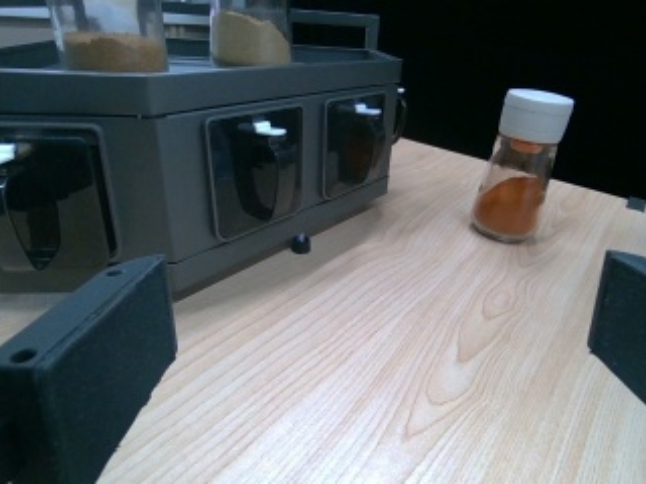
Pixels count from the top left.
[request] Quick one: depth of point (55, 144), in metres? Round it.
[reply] Its depth is about 0.25 m.
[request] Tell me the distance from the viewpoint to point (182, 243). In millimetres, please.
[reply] Estimated at 300 mm.
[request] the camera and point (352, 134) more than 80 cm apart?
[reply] Nope
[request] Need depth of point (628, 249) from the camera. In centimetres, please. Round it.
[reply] Its depth is about 48 cm.
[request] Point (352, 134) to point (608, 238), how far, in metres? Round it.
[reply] 0.34 m or so.
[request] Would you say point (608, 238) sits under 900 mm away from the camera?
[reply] Yep
